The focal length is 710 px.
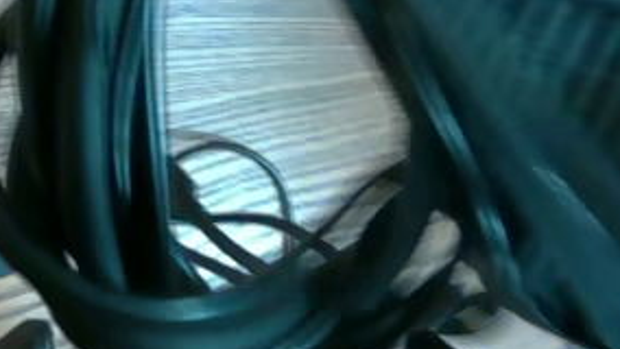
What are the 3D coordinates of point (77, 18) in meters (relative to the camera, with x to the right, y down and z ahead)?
(-0.031, -0.021, 0.089)

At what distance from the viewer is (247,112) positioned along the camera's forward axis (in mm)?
306

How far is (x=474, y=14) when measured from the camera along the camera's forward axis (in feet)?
0.340

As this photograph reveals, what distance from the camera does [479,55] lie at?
0.340 feet

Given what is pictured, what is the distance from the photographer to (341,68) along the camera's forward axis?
13.59 inches

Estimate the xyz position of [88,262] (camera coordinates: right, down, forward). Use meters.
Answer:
(-0.030, 0.012, 0.095)

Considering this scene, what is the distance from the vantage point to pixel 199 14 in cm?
27.3

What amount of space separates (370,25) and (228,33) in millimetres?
183

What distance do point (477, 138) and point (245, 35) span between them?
0.662 ft

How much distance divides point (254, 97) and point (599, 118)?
8.32 inches

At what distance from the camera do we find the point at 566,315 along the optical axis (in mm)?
115

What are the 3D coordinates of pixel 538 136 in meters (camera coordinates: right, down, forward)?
(0.032, -0.006, 0.105)

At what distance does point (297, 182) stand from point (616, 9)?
243 mm

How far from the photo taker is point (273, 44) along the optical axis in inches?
12.09

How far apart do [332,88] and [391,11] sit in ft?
0.779

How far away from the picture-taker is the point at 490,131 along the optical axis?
0.105m

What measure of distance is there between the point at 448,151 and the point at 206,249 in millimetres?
213

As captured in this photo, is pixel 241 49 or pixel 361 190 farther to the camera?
pixel 361 190

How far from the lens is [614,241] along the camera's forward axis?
0.106 m
